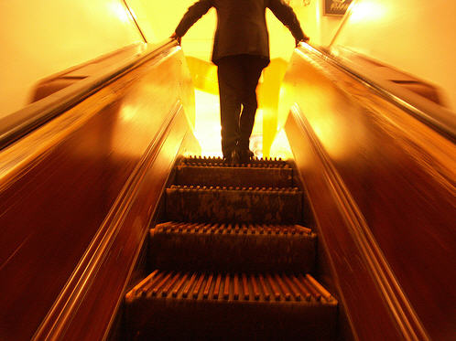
> Could you estimate how far the wooden step tread at pixel (233, 288) is from the camera, in m? Answer in JSON.
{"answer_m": 1.090}
